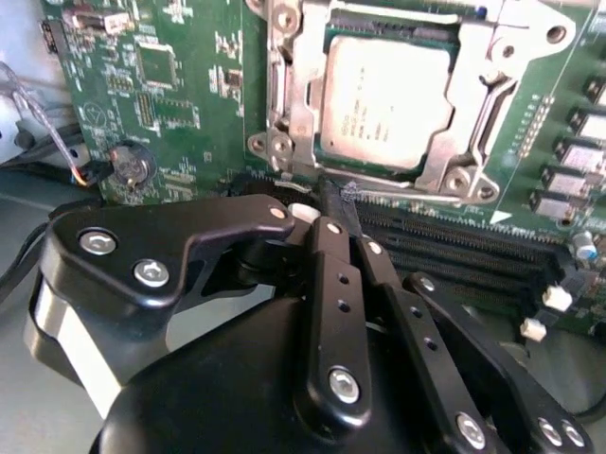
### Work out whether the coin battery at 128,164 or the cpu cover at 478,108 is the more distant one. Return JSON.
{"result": "coin battery"}

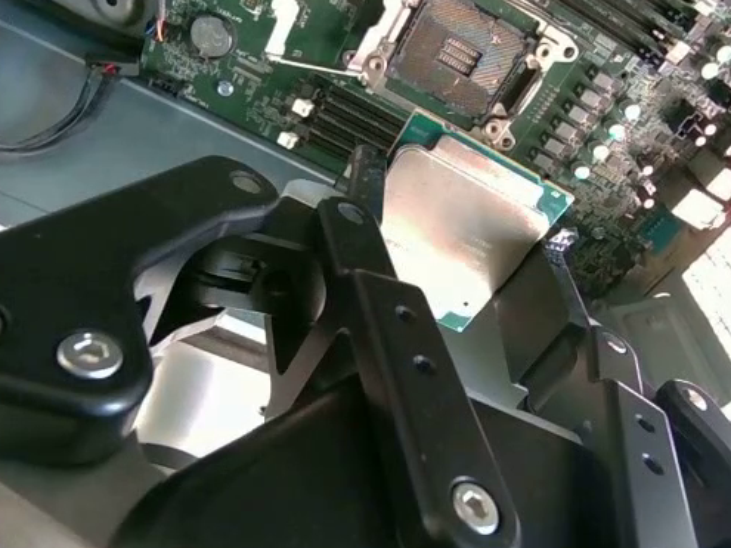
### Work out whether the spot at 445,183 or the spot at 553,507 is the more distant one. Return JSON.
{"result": "spot at 445,183"}

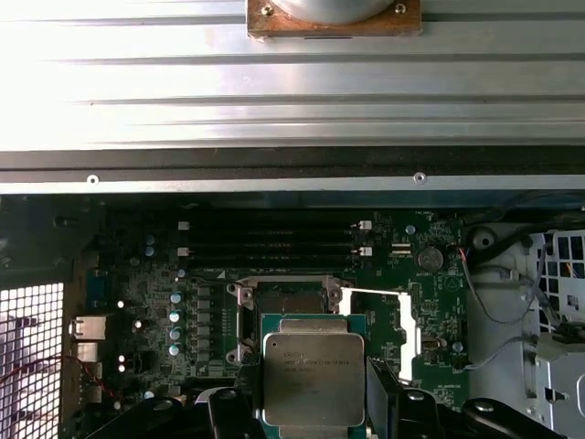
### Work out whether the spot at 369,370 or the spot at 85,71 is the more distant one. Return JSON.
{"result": "spot at 85,71"}

